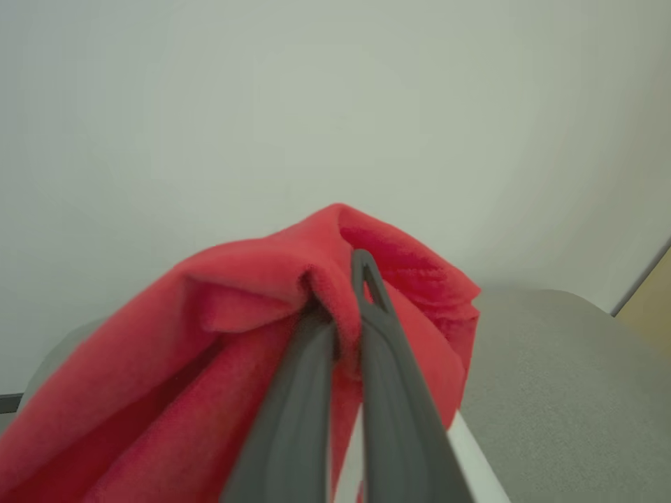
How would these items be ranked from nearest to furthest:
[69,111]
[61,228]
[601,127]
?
1. [69,111]
2. [61,228]
3. [601,127]

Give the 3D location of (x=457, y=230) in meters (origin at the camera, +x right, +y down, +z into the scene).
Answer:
(0.218, -0.039, 0.628)

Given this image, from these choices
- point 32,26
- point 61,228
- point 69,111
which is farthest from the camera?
point 61,228

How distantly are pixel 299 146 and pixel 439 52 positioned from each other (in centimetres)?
20.6

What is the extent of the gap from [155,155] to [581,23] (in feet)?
1.883

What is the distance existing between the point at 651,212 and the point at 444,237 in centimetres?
54.1

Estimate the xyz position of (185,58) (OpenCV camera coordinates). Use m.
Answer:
(-0.157, -0.203, 0.359)

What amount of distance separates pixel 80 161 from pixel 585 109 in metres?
0.713

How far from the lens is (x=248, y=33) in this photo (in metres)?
0.360

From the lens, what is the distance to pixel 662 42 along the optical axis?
50.4cm

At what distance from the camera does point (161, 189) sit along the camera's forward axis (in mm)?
440

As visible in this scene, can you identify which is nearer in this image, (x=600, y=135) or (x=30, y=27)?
(x=30, y=27)

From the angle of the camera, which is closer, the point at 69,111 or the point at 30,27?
the point at 30,27

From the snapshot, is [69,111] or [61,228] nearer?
[69,111]

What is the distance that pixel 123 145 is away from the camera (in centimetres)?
39.6

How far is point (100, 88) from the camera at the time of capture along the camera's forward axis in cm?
35.4

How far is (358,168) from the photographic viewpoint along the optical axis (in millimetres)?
495

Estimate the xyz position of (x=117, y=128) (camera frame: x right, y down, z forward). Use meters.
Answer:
(-0.245, -0.139, 0.383)

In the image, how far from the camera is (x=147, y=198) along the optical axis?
441 millimetres

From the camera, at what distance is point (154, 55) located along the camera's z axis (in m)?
0.350

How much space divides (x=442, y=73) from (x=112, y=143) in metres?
0.409

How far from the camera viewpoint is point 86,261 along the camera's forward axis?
0.475m

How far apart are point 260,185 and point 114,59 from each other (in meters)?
0.207
